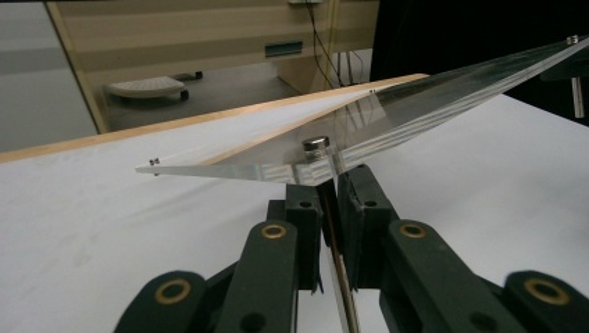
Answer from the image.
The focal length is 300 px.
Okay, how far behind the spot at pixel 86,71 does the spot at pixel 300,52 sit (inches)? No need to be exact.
14 inches.
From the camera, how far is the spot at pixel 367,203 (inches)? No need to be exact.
3 inches.
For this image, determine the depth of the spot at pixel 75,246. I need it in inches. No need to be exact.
10 inches.
